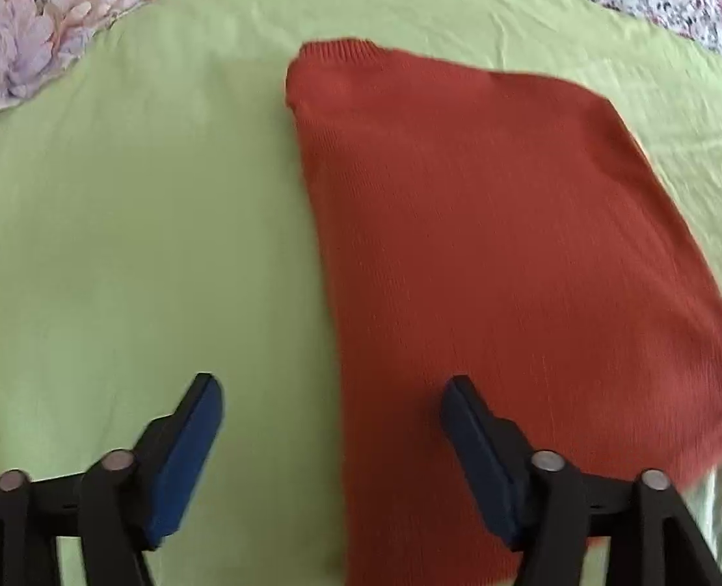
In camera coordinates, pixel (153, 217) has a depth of 21.6 cm.
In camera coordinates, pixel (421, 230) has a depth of 17.8 cm.
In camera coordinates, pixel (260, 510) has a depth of 14.3 cm.
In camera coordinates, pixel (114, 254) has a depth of 20.0 cm.
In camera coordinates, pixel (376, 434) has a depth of 14.3 cm.
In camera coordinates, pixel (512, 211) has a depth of 18.5 cm.
